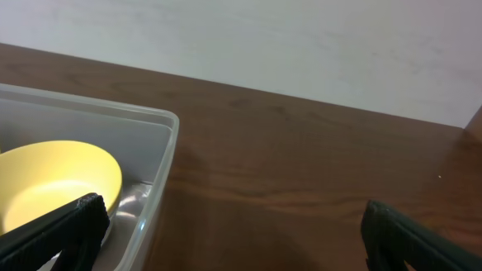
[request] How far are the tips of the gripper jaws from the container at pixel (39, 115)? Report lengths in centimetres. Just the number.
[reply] 27.1
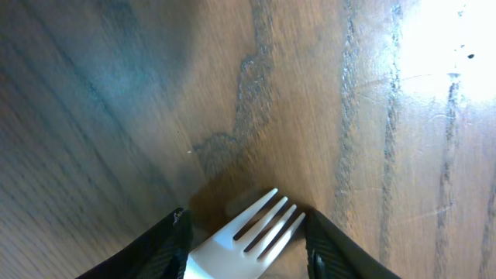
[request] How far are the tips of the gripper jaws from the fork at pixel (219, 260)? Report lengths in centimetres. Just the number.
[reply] 1.4
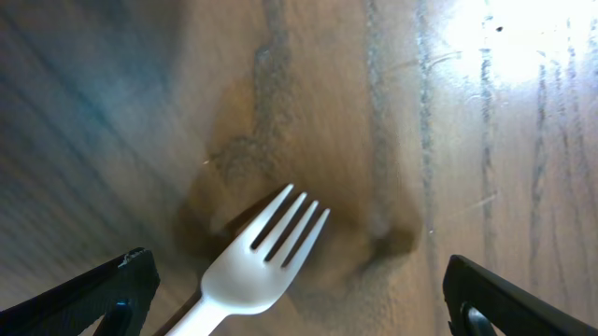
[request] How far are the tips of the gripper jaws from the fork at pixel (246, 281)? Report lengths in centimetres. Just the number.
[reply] 2.0
